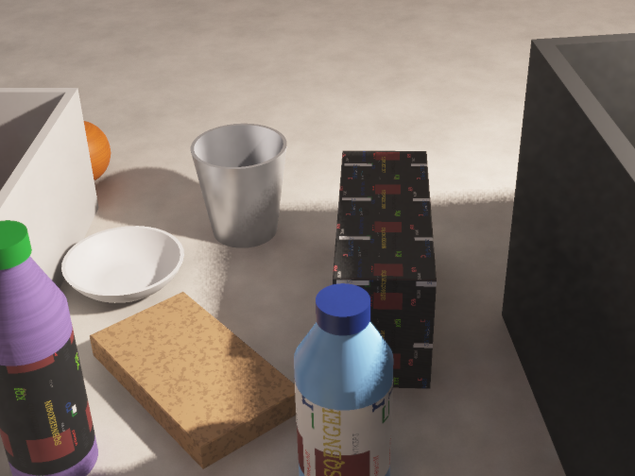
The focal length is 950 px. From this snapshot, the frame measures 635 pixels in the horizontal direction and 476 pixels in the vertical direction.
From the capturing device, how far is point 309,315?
2.394ft

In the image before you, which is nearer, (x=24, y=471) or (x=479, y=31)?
(x=24, y=471)

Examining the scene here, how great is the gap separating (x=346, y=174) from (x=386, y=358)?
0.725 ft

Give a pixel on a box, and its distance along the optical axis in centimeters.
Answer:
(390, 252), 63.4 centimeters

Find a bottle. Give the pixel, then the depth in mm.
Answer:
[343,389], 520 mm

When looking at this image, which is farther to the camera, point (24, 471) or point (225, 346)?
point (225, 346)

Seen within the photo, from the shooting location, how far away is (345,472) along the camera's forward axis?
0.56 metres

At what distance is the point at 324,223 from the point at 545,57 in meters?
0.30

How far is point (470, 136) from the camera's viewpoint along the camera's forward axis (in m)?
0.97

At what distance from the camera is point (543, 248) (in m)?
0.61

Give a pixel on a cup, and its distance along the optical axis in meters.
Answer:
[241,190], 0.767 meters

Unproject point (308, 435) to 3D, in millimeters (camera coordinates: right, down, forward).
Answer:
(-5, 115, 551)

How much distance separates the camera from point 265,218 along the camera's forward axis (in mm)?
796

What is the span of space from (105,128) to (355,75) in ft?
0.97

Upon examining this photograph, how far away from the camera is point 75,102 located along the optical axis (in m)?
0.80

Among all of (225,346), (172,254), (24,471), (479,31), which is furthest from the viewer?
(479,31)

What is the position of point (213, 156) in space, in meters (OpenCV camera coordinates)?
(-0.090, -0.070, 0.817)

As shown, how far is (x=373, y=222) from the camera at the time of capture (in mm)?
665

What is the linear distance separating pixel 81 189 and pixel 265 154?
0.16m

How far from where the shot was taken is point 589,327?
1.747 ft
